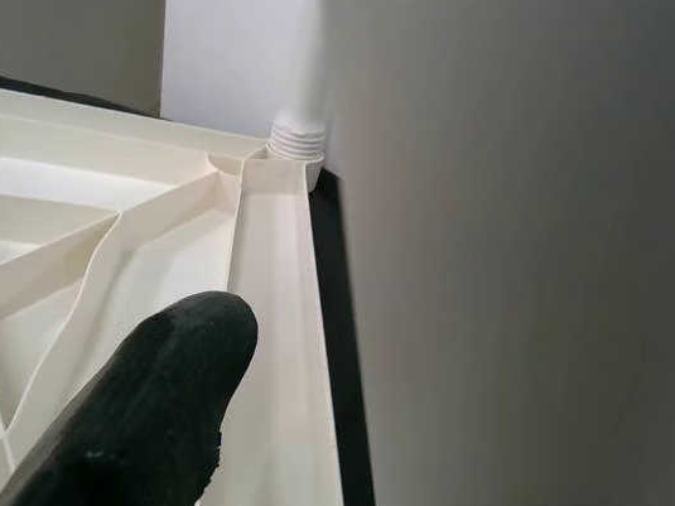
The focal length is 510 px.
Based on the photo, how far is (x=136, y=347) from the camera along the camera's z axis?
0.08m

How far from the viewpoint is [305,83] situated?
0.40 metres

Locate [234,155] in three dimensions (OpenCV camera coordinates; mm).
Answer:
(-83, -78, 413)

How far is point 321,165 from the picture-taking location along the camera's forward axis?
1.361 ft

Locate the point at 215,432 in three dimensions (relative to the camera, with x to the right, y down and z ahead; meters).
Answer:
(-0.019, 0.027, 0.078)

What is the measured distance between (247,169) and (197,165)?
4.0 centimetres

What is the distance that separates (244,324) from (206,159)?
13.36 inches

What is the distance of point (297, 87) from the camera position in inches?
15.86

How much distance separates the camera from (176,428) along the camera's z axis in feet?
0.22

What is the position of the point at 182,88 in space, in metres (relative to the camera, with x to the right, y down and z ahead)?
(-0.129, -0.137, 0.428)

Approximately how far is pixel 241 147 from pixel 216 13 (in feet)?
0.35

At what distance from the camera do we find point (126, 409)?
0.210 ft

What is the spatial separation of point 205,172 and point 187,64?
9.3cm

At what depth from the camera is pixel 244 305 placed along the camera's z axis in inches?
3.97

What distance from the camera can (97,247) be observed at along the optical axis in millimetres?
270

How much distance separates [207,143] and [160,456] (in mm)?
376

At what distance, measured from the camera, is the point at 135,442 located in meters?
0.06
